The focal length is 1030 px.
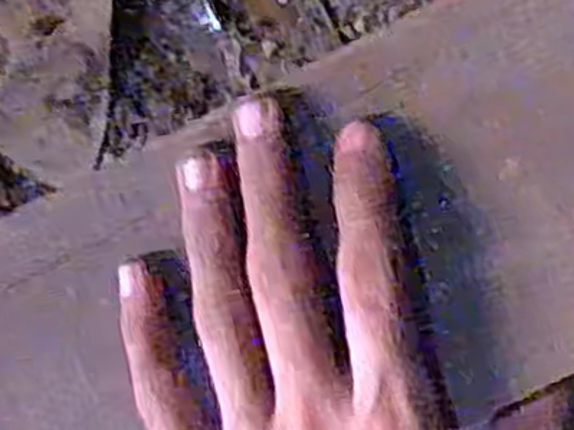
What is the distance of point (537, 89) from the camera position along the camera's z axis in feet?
0.947

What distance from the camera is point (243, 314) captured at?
285 millimetres

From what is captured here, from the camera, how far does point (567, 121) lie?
0.949 ft

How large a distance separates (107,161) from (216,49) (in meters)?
0.062

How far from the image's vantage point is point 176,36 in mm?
410

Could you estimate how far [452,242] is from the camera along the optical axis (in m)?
0.290

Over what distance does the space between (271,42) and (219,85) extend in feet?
0.089

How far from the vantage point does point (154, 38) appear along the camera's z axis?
1.344ft

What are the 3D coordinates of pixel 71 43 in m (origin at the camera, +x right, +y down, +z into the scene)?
(-0.084, -0.067, 0.404)

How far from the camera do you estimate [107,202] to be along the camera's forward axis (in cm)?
41.4

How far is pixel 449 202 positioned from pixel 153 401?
9.9 cm

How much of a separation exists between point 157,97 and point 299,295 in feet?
0.522

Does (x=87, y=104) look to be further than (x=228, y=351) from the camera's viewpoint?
Yes

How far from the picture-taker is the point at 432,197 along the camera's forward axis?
0.289 metres

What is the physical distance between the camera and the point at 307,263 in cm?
28.1

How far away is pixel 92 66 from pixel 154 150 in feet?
0.133

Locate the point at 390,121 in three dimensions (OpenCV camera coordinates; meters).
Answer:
(0.029, -0.026, 0.286)

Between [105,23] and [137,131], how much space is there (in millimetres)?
44

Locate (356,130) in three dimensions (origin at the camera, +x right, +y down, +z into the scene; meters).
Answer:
(0.019, -0.024, 0.285)
